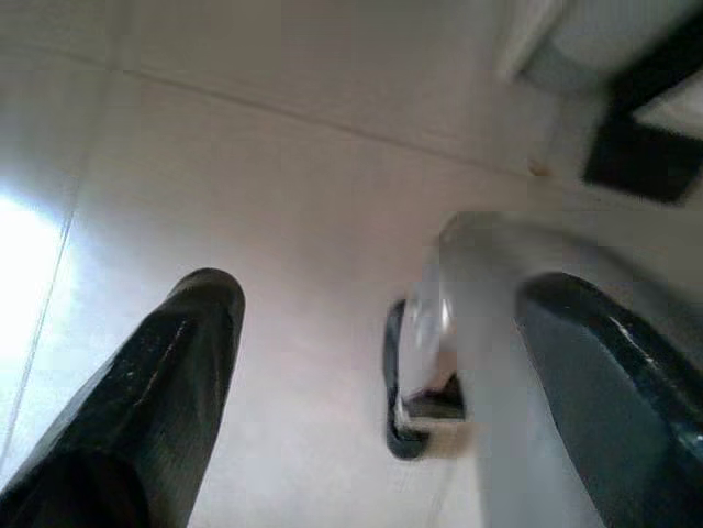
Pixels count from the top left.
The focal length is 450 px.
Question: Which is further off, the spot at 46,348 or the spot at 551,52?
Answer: The spot at 46,348.

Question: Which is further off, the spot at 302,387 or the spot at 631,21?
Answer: The spot at 302,387.

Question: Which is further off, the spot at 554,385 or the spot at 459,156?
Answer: The spot at 459,156.

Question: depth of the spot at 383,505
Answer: 22.9 in.

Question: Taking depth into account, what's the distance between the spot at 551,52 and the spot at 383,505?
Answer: 22.6 in.

